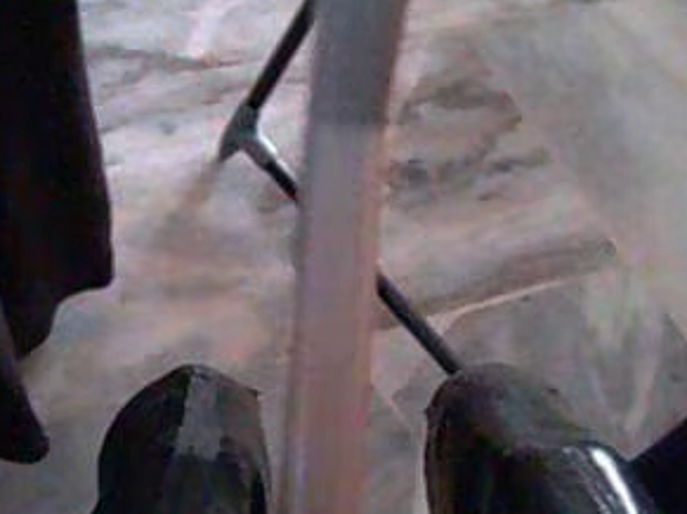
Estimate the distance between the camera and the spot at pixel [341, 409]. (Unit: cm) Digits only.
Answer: 8.8
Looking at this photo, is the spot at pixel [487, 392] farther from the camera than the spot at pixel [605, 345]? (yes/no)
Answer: No
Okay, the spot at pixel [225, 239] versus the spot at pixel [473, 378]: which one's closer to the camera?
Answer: spot at pixel [473, 378]
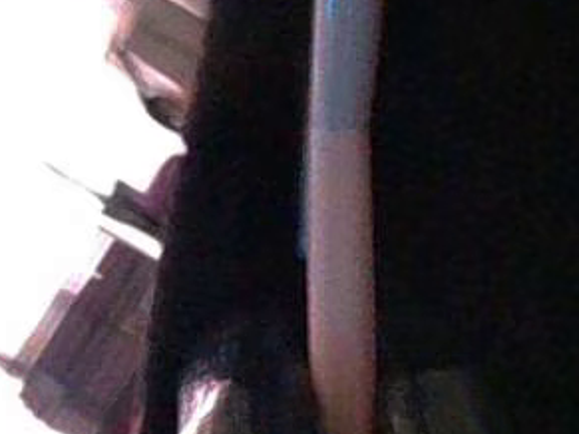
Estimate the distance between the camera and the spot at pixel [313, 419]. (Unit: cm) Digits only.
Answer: 7.5
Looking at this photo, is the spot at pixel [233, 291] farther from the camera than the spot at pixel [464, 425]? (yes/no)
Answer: Yes
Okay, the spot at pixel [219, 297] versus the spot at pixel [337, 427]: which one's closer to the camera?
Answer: spot at pixel [337, 427]
